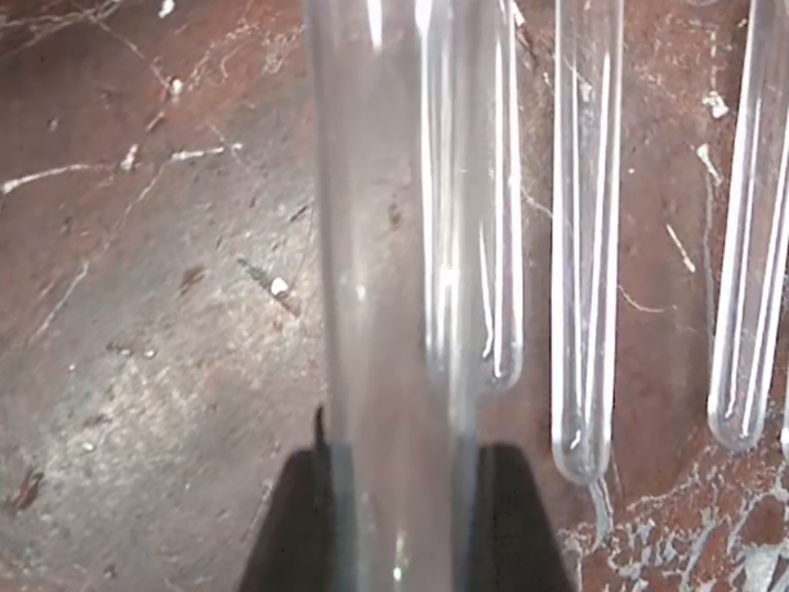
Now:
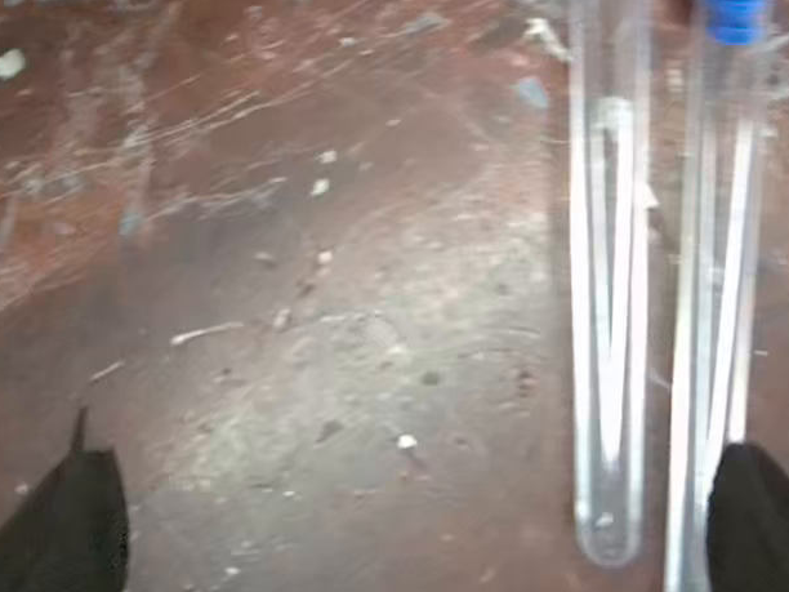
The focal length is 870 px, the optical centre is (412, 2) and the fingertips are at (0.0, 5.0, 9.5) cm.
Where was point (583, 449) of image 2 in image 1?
[461, 281]
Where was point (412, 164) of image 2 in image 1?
out of view
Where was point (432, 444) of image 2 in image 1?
[305, 286]
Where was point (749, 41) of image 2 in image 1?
out of view
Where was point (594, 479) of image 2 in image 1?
[475, 310]
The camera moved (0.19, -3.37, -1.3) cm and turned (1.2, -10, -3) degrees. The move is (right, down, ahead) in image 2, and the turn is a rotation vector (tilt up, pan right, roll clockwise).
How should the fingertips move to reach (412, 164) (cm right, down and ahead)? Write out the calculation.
Match in image 1: out of view, so can't triangulate
Estimated depth ≈ 18.5 cm
Right of the camera ≈ 0.0 cm
Down from the camera ≈ 3.2 cm
From the fingertips = (right, down, depth) - fingertips = (0.0, 3.2, 18.5) - (0.0, 5.0, 9.5) = (0.0, -1.8, 9.0) cm
Between the fingers? no
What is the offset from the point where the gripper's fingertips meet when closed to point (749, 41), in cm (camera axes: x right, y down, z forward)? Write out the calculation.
Match in image 1: out of view, so can't triangulate
Estimated depth ≈ 18.8 cm
Right of the camera = (x - centre x) · depth / focal length = (749 - 412) · 18.8 / 870 = 7.3 cm
Down from the camera = (y - centre y) · depth / focal length = (41 - 2) · 18.8 / 870 = 0.8 cm
From the fingertips = (right, down, depth) - fingertips = (7.3, 0.8, 18.8) - (0.0, 5.0, 9.5) = (7.3, -4.2, 9.3) cm
Between the fingers? no
